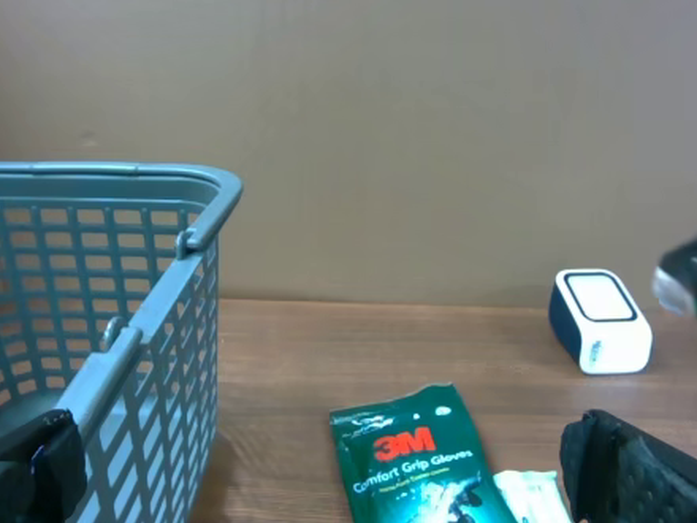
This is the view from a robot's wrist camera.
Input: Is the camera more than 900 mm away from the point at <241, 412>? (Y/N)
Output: N
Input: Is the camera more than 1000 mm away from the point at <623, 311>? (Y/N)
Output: N
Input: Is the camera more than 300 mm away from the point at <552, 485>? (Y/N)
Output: Y
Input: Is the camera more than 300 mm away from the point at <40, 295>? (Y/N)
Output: Y
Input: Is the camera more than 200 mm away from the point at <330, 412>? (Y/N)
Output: Y
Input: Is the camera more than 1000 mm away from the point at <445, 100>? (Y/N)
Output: N
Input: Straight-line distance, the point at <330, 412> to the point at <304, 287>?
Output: about 250 mm
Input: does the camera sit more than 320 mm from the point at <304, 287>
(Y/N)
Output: Y
